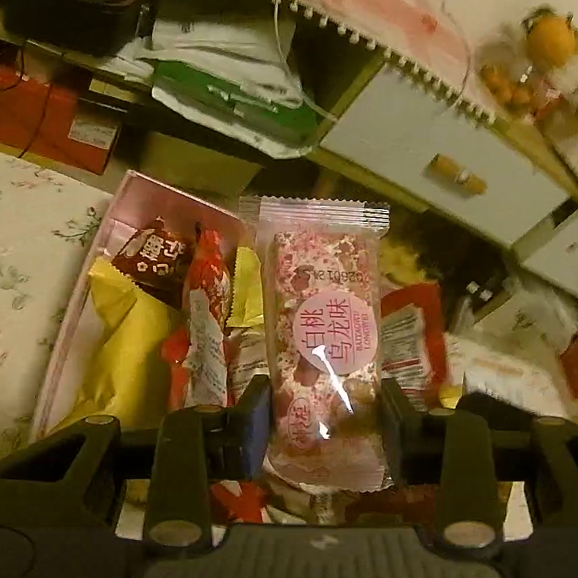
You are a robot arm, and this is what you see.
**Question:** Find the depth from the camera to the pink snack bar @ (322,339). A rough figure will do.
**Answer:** 6 inches

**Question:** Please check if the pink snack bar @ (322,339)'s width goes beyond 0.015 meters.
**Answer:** Yes

